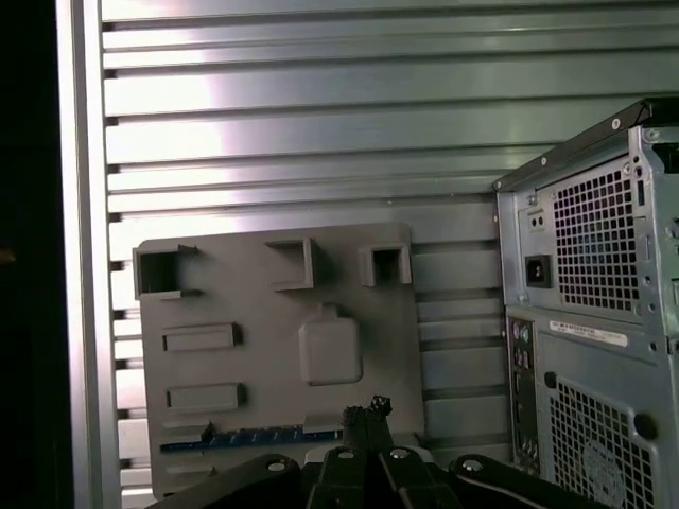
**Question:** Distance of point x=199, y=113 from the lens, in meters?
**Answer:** Approximately 0.34 m

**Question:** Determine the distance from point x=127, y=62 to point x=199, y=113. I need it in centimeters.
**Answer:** Approximately 8 cm

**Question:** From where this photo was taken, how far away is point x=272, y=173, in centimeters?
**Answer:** Approximately 34 cm

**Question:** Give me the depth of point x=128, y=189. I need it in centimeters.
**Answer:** Approximately 34 cm

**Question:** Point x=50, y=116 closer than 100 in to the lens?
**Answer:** Yes

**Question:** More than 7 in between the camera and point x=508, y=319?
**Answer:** Yes

